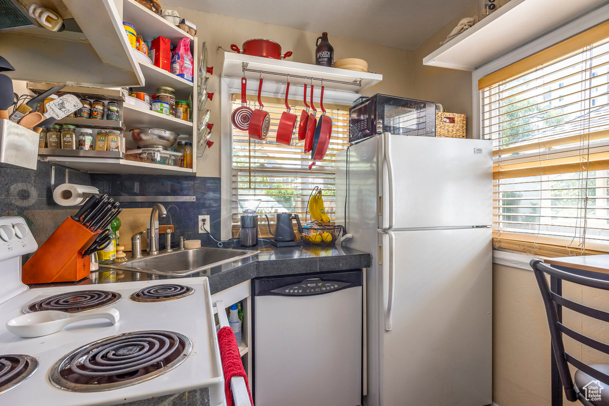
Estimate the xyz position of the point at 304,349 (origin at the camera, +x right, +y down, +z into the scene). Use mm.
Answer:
(2, 767, 1633)

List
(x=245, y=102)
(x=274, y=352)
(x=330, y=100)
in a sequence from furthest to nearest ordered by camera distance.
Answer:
(x=330, y=100) > (x=245, y=102) > (x=274, y=352)

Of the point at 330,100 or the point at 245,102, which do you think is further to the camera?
the point at 330,100

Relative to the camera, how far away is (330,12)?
210cm

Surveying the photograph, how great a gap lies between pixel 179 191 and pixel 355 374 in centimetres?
151

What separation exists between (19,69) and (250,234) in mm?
1377

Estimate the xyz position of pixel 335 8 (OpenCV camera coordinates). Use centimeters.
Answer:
(20, -128, 205)

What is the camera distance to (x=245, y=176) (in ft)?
7.23

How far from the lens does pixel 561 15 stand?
4.69ft

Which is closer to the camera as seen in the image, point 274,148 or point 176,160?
point 176,160

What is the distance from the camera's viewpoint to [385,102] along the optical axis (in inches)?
72.2

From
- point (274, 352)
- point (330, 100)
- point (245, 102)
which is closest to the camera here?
point (274, 352)

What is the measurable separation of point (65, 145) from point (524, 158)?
2.22 m

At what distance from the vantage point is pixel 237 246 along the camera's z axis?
2021mm

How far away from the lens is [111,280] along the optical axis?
1221 millimetres

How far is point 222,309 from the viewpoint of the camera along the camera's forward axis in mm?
1024

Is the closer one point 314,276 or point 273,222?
point 314,276

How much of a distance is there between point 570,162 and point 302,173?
1539 millimetres

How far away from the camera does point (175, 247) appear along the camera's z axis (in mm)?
1934

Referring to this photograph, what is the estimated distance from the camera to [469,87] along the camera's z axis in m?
2.09

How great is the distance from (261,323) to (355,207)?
0.88m

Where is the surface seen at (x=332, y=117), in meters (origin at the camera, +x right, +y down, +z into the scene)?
(0.21, -0.66, 2.42)

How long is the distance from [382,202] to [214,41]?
61.5 inches
